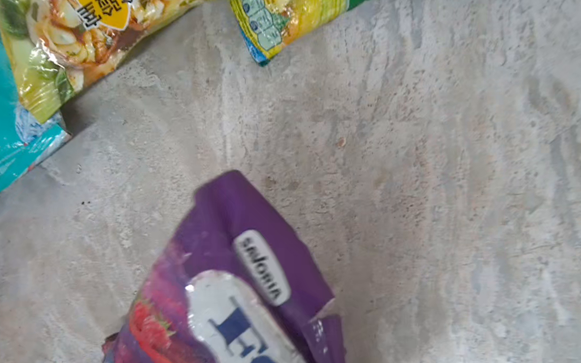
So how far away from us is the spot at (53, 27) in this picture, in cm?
21cm
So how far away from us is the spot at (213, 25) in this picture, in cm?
22cm
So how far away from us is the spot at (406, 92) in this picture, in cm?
19cm
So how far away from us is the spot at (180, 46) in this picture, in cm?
22cm
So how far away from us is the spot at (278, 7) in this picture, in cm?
19cm
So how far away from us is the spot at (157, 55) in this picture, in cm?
23cm
